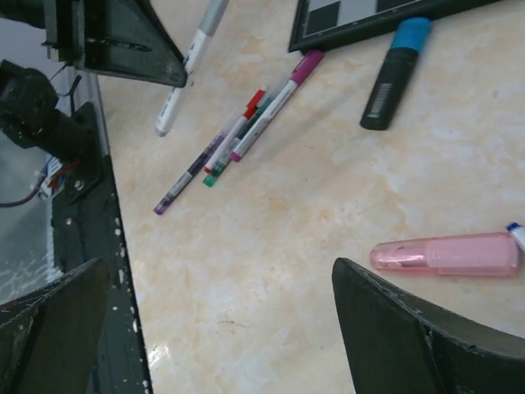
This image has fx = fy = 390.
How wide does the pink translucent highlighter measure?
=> 2.4 centimeters.
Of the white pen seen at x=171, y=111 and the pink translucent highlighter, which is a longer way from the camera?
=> The white pen.
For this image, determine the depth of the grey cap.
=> 27.6 centimeters.
